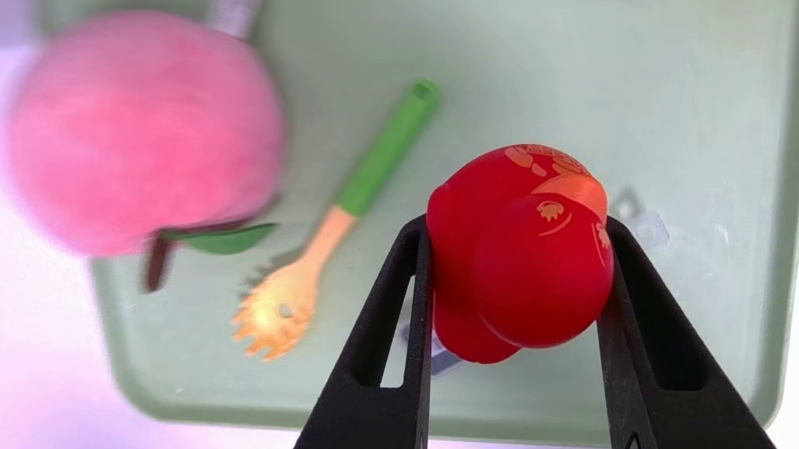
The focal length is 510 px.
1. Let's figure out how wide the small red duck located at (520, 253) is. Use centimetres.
3.6
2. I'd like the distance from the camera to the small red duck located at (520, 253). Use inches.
3.5
